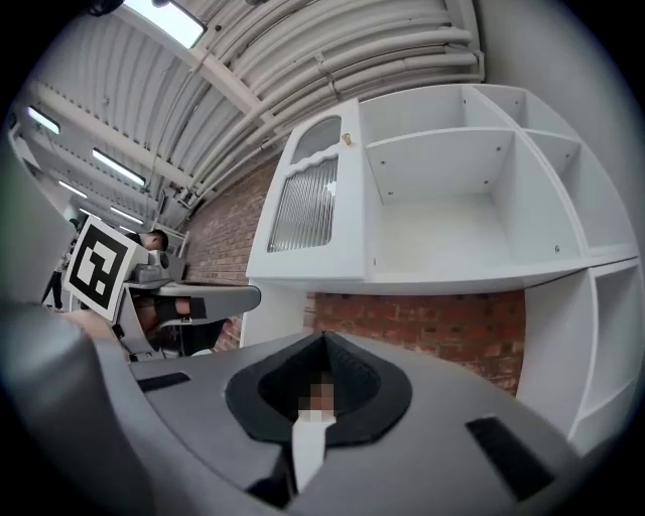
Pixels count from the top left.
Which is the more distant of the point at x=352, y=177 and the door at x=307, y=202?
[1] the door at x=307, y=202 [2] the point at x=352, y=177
[1]

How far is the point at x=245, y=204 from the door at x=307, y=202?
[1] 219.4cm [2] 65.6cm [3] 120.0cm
[3]

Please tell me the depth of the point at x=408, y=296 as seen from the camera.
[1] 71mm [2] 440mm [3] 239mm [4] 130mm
[2]

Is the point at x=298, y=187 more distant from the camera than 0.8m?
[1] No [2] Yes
[1]

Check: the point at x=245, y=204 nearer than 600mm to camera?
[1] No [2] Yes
[1]

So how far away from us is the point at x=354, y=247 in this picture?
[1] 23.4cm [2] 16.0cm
[1]

